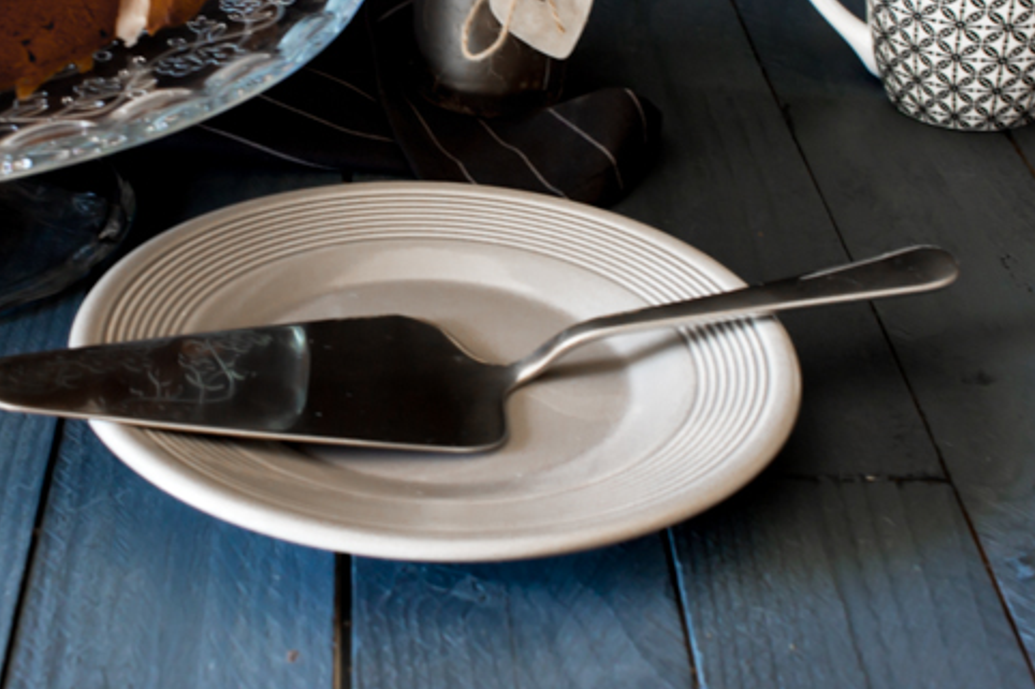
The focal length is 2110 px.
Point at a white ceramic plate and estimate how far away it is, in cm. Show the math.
Location: (497, 305)
Endpoints: (78, 325), (793, 408)
Span in the image = sqrt((793 - 78)**2 + (408 - 325)**2) = 720 px
Physical span ~ 19.3 cm
Distance from the camera = focal length * physical span / span in the image = 2110 * 19.3 / 720 = 56.6 cm
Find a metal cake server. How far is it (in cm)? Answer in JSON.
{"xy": [374, 368], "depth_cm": 55.8}
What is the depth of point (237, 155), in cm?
71.9
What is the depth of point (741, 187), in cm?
71.6
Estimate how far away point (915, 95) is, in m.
0.760
